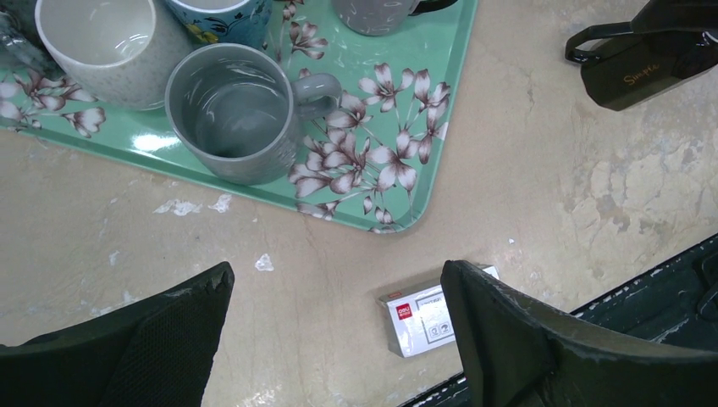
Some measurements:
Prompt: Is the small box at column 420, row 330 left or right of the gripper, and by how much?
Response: Right: 5.8cm

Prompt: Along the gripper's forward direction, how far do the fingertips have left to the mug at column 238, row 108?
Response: About 21.9cm

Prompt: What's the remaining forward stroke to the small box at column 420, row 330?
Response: About 5.7cm

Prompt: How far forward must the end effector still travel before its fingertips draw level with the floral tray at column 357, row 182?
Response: About 17.8cm

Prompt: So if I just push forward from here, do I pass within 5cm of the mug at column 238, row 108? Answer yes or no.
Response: No

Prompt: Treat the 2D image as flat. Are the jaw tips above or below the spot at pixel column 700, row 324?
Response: Above

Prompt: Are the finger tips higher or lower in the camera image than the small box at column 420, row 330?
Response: Higher

